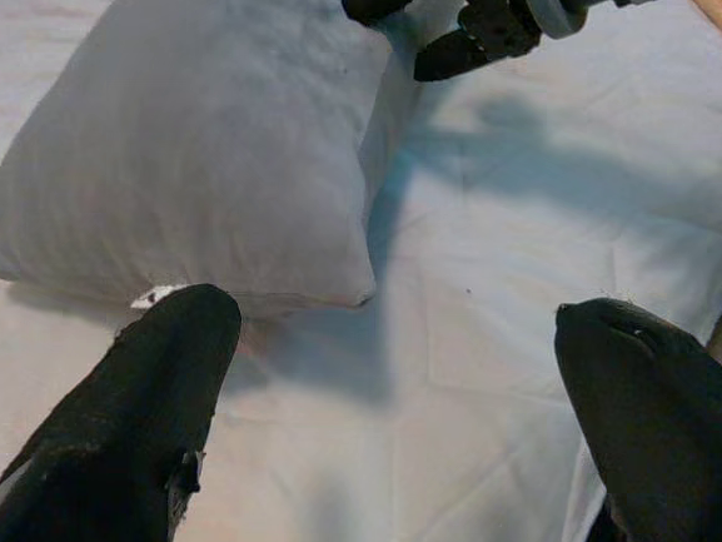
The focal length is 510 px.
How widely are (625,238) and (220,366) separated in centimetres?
33.0

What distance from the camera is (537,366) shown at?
300mm

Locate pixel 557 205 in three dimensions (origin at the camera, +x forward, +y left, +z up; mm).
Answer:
(357, -136, 45)

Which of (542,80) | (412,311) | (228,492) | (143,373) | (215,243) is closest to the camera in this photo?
(143,373)

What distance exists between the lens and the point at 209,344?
87 millimetres

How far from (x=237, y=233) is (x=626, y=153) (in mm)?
311

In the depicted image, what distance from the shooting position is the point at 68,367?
30.9 cm

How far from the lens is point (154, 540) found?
6.6cm

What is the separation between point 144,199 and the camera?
0.222 metres

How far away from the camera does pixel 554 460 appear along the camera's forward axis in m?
0.283

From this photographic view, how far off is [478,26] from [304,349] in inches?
7.82

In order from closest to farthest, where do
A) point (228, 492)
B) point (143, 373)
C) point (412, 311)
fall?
1. point (143, 373)
2. point (228, 492)
3. point (412, 311)

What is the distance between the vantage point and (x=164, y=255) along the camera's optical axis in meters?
0.225

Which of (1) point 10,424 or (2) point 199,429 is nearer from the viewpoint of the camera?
(2) point 199,429

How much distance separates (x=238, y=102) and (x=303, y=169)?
0.041 meters

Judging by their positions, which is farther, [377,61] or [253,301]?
[377,61]

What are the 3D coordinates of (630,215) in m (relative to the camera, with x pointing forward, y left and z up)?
(0.358, -0.187, 0.038)

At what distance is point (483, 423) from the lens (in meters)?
0.281

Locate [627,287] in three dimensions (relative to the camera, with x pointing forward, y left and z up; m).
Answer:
(0.335, -0.173, -0.010)

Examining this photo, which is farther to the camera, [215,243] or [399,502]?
[399,502]

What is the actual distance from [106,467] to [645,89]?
472 millimetres

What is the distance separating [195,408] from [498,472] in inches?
9.18

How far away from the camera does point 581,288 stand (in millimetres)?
328
